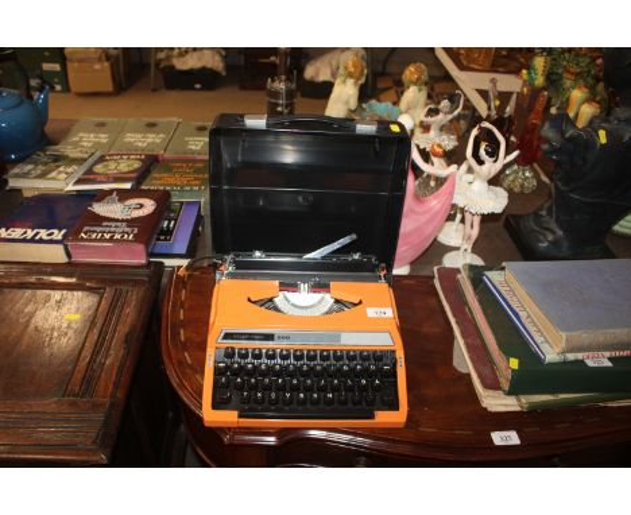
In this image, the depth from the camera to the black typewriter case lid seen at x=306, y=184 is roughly 122.9 cm.
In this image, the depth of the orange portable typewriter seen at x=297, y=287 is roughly 116.9 cm.
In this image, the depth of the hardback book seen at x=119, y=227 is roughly 132.6 cm.
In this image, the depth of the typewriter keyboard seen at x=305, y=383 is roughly 107.3 cm.
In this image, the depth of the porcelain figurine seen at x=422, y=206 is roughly 132.5 cm.
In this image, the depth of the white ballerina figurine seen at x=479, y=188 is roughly 133.0 cm.
